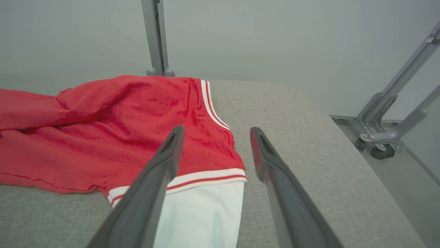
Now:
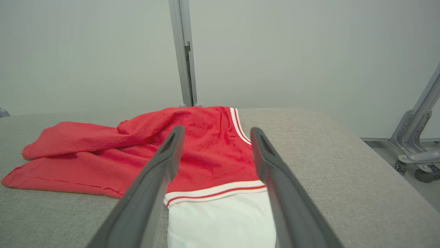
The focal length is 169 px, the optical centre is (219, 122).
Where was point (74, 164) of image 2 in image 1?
[0, 145]
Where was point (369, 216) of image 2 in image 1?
[334, 208]
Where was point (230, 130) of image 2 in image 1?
[199, 108]
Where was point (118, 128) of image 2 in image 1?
[57, 99]
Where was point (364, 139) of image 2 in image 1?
[332, 116]
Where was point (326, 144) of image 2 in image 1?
[300, 127]
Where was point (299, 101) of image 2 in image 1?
[277, 75]
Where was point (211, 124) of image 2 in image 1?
[176, 100]
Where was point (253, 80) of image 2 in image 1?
[232, 47]
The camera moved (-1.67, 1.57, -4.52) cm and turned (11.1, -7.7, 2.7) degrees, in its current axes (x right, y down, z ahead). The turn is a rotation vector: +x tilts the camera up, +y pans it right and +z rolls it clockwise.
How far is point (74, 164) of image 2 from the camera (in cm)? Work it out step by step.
Match in image 1: (0, 145)
Lens distortion: too large to triangulate
Depth ≈ 27.5 cm
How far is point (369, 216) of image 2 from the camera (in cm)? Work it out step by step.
Match in image 1: (334, 208)
Lens distortion: too large to triangulate
Depth ≈ 20.7 cm
